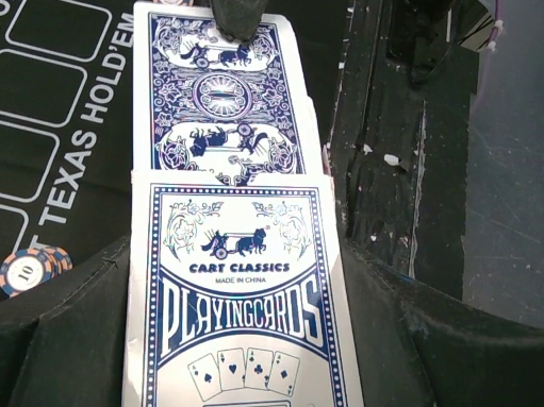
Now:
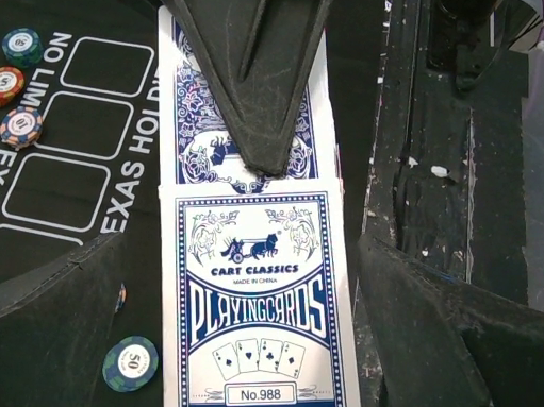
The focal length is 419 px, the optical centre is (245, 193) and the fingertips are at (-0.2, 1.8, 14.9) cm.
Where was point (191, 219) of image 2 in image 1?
[168, 207]
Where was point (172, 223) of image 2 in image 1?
[146, 211]
